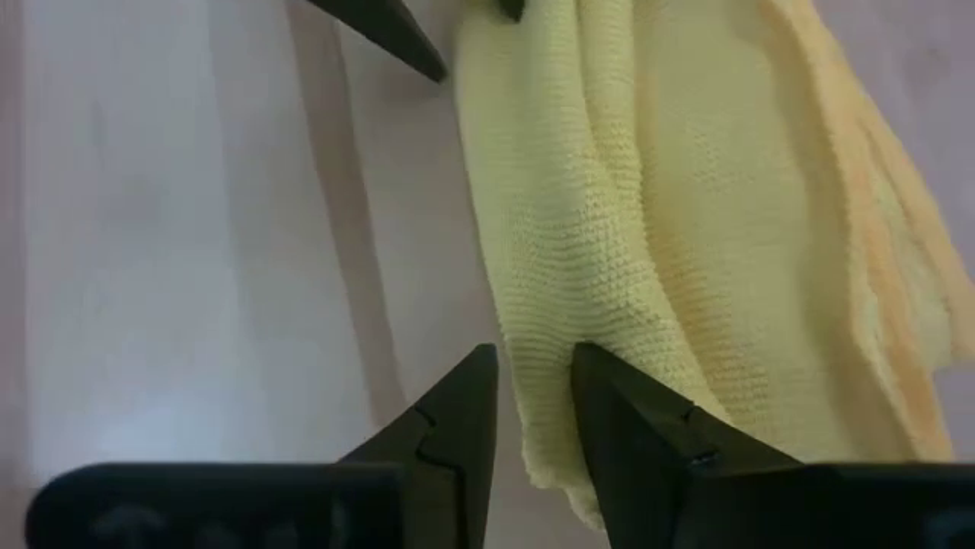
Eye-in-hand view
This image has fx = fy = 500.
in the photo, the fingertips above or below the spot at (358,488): Above.
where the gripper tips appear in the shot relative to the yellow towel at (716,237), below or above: Below.
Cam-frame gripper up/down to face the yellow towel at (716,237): Up.
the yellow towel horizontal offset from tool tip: Right by 42 millimeters.
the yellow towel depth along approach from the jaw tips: 15 millimeters.
